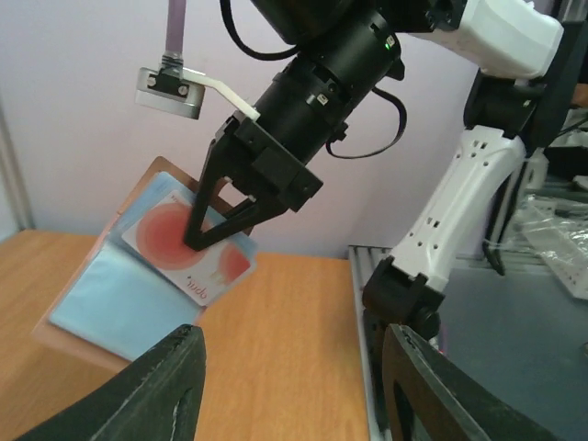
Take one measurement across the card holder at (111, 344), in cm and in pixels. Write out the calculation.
Physical span ≈ 9.6 cm
Edges: (94, 244), (197, 316)
Span in pixels = √((197 - 94)² + (316 - 244)²) = 126 px
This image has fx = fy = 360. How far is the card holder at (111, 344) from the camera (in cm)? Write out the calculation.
Distance = focal length · physical span / span in pixels = 360 · 9.6 / 126 = 27.4 cm
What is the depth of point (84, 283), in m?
0.240
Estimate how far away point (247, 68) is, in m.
0.631
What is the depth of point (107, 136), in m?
0.708
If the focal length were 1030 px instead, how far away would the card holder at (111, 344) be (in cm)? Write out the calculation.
Distance = focal length · physical span / span in pixels = 1030 · 9.6 / 126 = 78.5 cm
